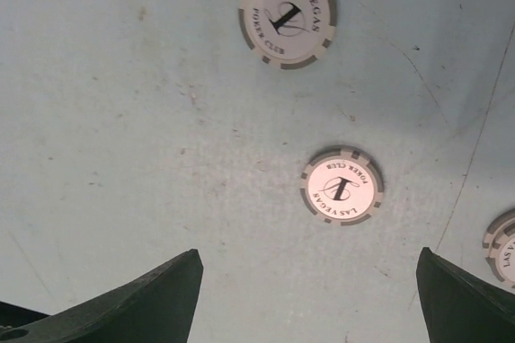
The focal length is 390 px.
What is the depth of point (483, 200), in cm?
17.7
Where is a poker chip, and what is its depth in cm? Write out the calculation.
Position in the image: (288, 27)
Endpoints: (243, 35), (334, 35)
Span in the image = 334 - 243 = 91 px
True span ~ 3.8 cm
Depth = focal length * true span / span in the image = 390 * 3.8 / 91 = 16.3 cm
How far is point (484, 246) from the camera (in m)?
0.186
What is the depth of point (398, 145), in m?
0.172
